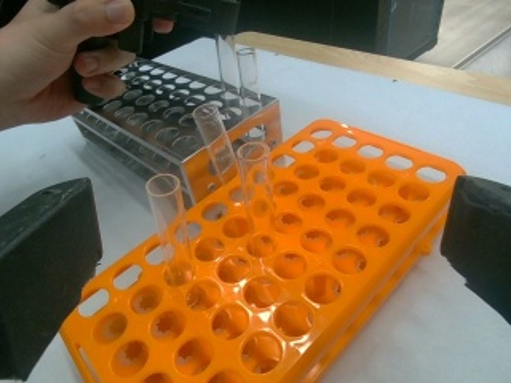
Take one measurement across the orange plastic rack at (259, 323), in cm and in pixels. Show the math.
Actual size ~ 12.5 cm
Edge pixels: (215, 193), (333, 358)
Apparent size = sqrt((333 - 215)**2 + (358 - 193)**2) = 203 px
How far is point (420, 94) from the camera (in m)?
0.39
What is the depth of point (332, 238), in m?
0.20
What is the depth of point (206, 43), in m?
0.64
